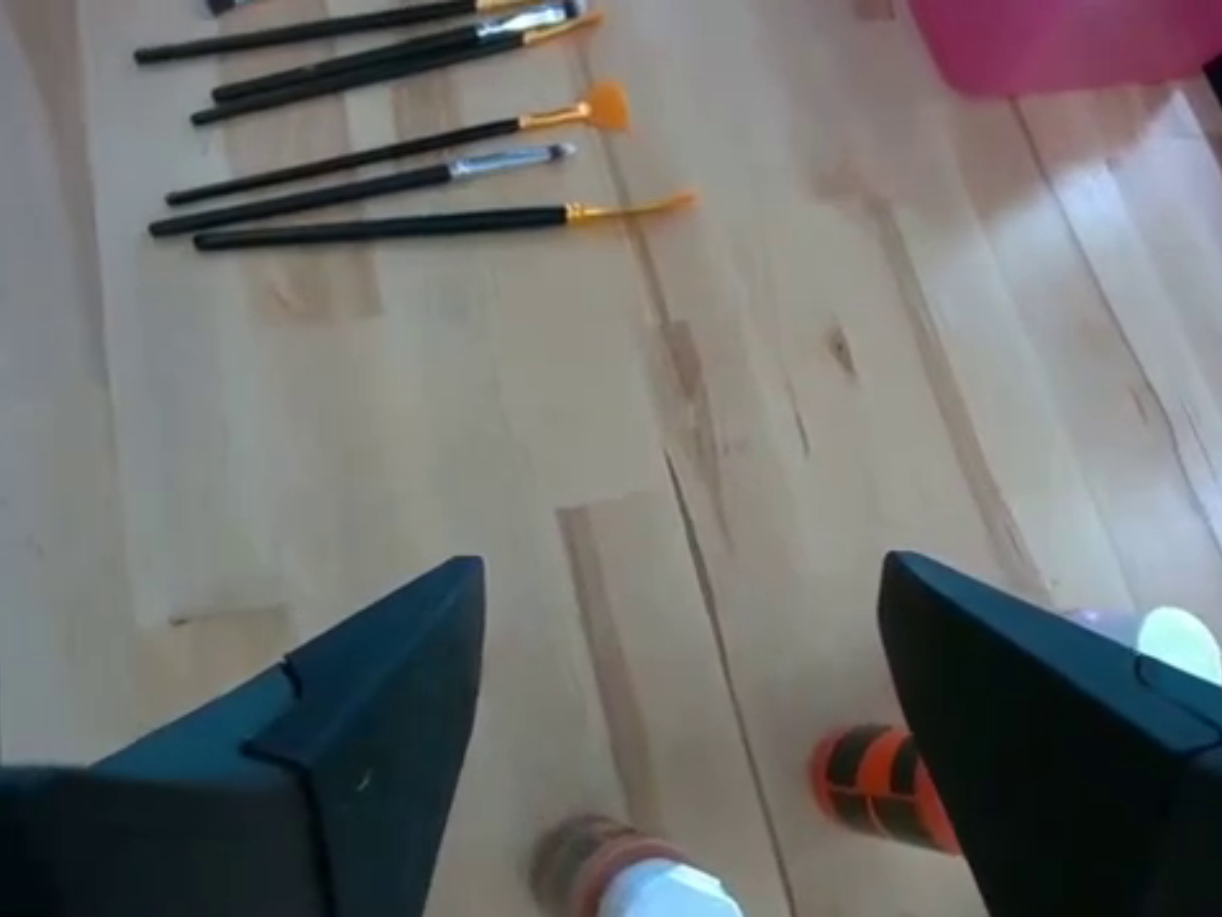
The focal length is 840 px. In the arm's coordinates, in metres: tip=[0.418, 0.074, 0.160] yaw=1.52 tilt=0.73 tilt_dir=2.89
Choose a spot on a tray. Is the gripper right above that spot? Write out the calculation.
Tray: at (1074, 39)
Going straight down, the gripper lands at: (561, 692)
Error right in the image ≈ 0.213 m
Error up in the image ≈ 0.276 m
Image right, in the arm's axes = (cos(yaw), sin(yaw)) = (cos(1.52), sin(1.52)) = (0.051, 0.999)
Image up, in the arm's axes = (-sin(yaw), cos(yaw)) = (-0.999, 0.051)
Move = error right × image right + error up × image up = 0.213 × (0.051, 0.999) + 0.276 × (-0.999, 0.051) = (-0.265, 0.227) m
Goal = tip + move = (0.418, 0.074) + (-0.265, 0.227) = (0.153, 0.301) m
Length of the move = √((-0.265)² + 0.227²) = 0.349 m
Lined up (within 0.02 m)? 0.349 ≥ 0.02, so no
